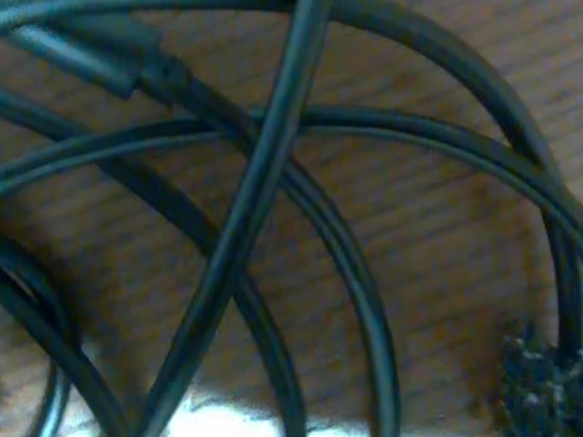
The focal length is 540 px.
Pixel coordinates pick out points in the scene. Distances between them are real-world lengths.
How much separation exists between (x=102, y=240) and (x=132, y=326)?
0.02 meters

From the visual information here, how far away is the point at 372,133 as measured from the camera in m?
0.09

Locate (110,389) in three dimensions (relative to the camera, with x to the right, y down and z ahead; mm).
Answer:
(-34, 32, 98)

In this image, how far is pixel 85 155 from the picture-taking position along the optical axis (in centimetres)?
8.6

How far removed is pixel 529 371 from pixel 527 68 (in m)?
0.05

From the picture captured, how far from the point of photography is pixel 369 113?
0.289 ft

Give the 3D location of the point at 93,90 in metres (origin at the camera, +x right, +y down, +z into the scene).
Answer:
(-0.034, -0.022, 0.090)

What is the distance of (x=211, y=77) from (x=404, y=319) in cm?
5.4

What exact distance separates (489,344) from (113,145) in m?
0.07

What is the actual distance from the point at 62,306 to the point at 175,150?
0.04 m

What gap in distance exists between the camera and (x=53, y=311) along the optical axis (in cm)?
9.3

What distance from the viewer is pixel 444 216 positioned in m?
0.10

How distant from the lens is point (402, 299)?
0.322ft

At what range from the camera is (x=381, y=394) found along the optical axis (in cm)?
9.8

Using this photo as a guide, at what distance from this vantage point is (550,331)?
3.95 inches

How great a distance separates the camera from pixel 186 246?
95mm

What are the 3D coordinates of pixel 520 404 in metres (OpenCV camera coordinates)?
(0.036, 0.029, 0.089)

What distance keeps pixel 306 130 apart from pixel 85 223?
0.04 m
